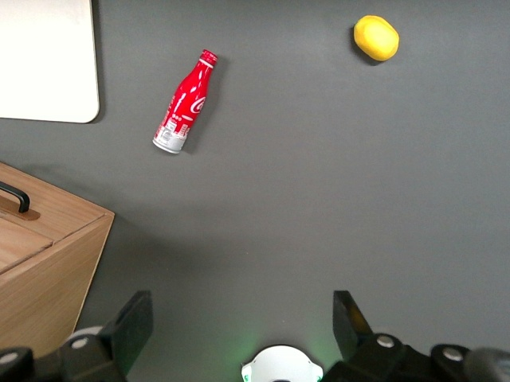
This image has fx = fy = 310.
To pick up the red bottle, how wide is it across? 5.2 centimetres
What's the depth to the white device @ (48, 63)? 56.1 centimetres
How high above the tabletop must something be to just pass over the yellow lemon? 4.5 centimetres
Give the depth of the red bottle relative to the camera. 52.7 centimetres
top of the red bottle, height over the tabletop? 4.4 centimetres
